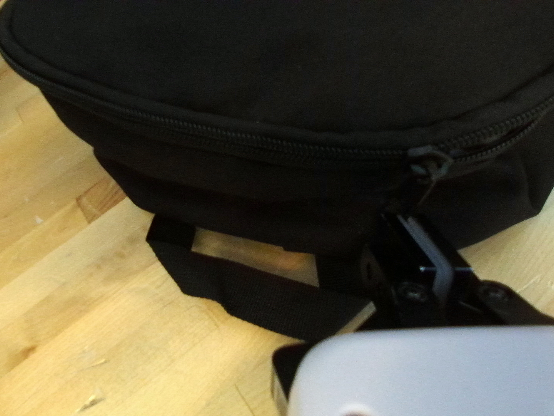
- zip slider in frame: YES
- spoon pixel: No spoon in view
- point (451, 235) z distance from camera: 0.18 metres
